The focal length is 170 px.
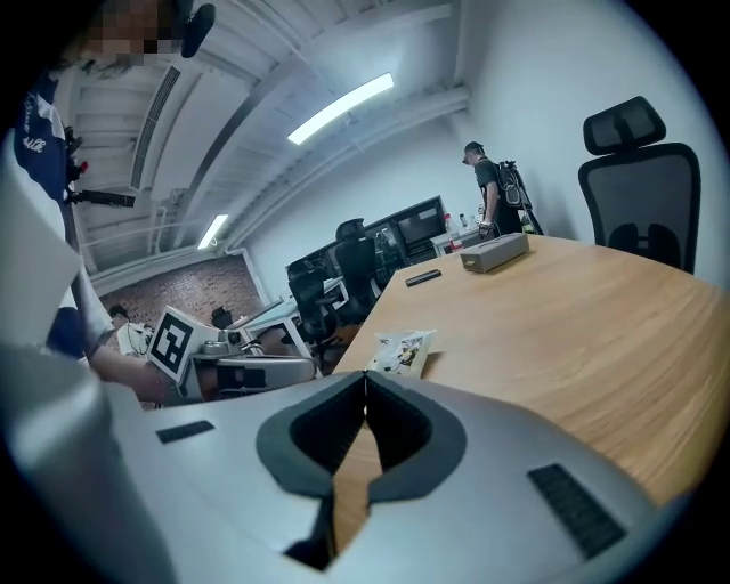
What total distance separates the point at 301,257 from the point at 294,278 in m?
2.394

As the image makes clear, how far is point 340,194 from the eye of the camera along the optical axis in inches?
116.71

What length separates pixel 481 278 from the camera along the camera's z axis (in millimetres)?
473

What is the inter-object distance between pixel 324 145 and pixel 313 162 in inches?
17.12

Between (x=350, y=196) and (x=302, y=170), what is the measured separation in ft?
3.118

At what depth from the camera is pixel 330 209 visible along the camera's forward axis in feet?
10.260

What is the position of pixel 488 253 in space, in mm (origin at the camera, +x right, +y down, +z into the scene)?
(401, -117, 485)

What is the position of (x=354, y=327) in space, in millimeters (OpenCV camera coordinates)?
(-164, 563, 2488)

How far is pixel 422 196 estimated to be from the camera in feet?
8.372

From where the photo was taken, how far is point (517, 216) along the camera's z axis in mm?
1063

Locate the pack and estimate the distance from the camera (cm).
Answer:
[403,350], 25.0 cm

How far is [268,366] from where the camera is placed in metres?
0.153

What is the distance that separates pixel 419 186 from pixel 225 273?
478.8 cm

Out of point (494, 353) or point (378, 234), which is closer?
point (494, 353)

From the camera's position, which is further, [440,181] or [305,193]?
[305,193]

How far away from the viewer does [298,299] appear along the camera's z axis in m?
1.523

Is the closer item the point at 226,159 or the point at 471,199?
the point at 226,159

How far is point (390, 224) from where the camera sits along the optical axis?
10.247ft
